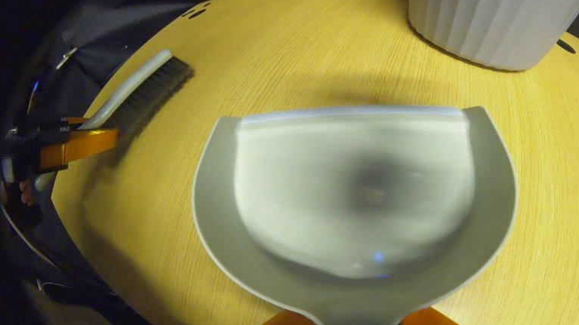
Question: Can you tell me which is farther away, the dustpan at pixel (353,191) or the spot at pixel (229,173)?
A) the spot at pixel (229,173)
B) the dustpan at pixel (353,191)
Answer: A)

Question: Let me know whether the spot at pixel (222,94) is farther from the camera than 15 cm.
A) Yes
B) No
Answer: A)

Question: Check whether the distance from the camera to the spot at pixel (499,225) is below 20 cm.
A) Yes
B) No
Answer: A)

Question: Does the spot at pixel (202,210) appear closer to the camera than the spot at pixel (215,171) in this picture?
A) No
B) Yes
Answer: B)

